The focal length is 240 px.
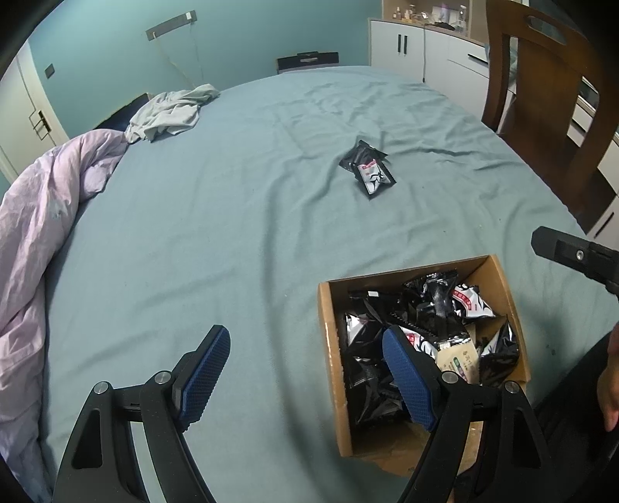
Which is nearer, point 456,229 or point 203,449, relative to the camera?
point 203,449

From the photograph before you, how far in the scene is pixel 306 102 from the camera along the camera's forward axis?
1.665 feet

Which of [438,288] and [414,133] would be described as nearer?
[438,288]

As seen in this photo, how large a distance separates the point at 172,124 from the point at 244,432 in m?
0.69

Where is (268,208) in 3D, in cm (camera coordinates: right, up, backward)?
(-5.3, 7.6, -31.8)

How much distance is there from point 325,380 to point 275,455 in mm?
93

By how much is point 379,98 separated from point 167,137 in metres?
0.59

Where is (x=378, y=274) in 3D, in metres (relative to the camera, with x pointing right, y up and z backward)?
(0.055, -0.008, -0.180)

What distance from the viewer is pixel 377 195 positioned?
0.32 metres

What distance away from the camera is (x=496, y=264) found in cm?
17.5

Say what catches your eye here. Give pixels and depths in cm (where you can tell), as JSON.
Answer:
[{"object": "grey garment", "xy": [170, 112], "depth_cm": 51.0}, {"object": "lilac duvet", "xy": [43, 240]}, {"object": "wooden chair", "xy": [542, 101]}, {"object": "open cardboard box", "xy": [329, 348], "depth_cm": 15.3}]

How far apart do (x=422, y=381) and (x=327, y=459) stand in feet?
0.57

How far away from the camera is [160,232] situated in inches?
12.67

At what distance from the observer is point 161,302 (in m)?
0.26

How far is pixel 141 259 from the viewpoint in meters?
0.30

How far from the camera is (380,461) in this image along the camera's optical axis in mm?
125

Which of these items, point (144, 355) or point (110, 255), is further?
point (110, 255)

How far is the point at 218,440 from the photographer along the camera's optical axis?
0.593 feet
